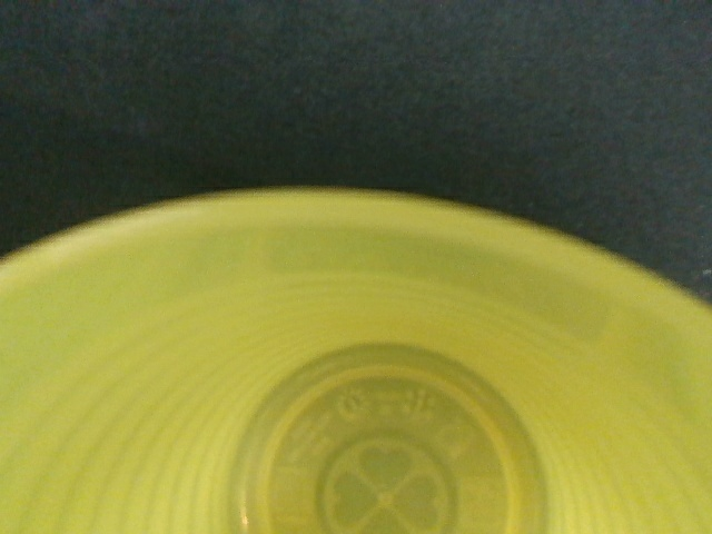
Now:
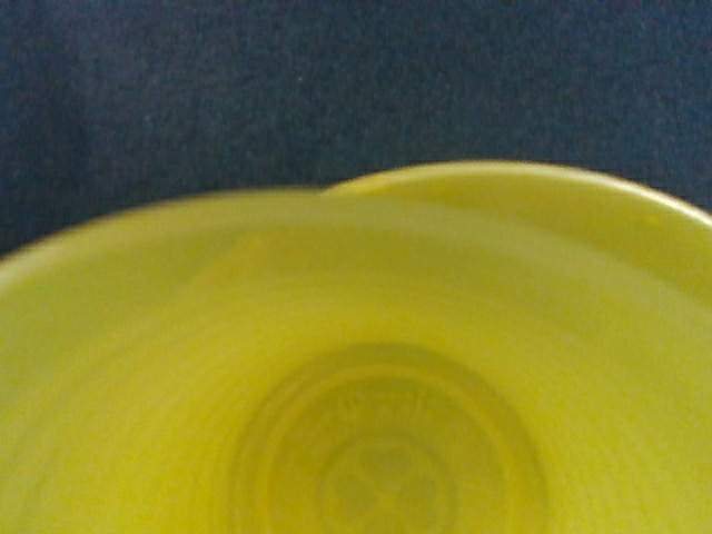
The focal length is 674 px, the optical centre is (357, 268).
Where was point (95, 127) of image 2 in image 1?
out of view
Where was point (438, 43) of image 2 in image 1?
out of view
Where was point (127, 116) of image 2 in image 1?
out of view
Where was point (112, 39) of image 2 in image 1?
out of view
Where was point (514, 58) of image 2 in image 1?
out of view
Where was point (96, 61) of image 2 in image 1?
out of view
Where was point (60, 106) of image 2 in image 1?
out of view
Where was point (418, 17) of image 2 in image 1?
out of view
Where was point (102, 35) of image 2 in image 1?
out of view
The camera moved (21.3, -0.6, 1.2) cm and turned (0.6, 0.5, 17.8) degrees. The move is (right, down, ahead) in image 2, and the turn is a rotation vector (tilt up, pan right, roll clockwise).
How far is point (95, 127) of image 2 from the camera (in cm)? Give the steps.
Same point in image 1: out of view, so can't triangulate
Depth: about 13.4 cm
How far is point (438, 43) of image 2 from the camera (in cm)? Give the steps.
Same point in image 1: out of view, so can't triangulate
Depth: about 13.3 cm
